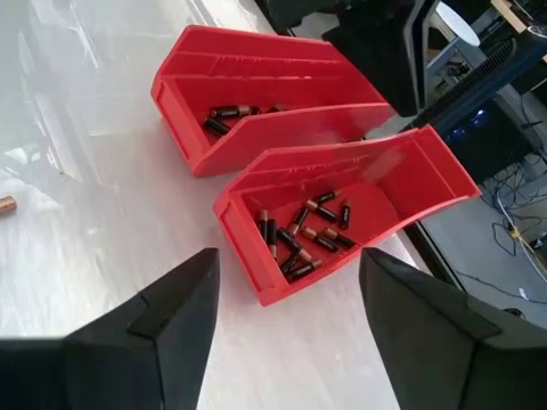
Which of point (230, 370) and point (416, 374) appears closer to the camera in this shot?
point (416, 374)

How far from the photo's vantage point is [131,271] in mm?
277

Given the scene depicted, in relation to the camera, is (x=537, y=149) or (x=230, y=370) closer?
(x=230, y=370)

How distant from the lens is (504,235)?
2782 millimetres

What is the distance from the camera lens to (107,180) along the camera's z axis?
12.01 inches

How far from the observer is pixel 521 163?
314.5 cm

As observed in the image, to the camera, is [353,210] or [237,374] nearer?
[237,374]

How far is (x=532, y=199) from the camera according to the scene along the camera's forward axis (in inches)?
129.11

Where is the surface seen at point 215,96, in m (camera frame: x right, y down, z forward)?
(-0.063, -0.117, 0.394)

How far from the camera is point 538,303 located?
2497 mm

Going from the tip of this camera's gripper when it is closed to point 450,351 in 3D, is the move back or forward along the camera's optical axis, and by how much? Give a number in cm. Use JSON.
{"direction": "back", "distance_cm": 4.1}

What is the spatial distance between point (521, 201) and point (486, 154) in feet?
2.451

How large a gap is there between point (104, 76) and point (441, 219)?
2435 mm

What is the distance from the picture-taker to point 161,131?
0.364m

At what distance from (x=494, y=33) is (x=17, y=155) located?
3.220 meters

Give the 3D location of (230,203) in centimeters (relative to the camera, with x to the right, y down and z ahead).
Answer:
(-3.5, -0.2, 29.8)

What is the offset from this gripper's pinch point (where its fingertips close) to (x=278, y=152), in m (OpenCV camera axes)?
(-0.002, -0.058, 0.172)

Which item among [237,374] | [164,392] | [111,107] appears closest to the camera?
[164,392]

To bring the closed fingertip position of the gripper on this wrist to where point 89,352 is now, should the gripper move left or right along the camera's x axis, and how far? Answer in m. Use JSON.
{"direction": "left", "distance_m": 0.025}

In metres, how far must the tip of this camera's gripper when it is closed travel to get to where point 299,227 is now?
0.275

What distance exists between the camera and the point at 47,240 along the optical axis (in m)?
0.255

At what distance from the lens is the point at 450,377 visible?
2.71 inches

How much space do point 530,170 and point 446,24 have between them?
1514 mm

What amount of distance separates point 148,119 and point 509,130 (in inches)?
113.01

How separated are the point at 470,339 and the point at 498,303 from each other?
2603mm

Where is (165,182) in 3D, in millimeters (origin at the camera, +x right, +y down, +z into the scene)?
(-99, -21, 335)

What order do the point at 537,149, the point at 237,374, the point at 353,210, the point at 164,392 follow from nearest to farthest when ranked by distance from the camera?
the point at 164,392
the point at 237,374
the point at 353,210
the point at 537,149
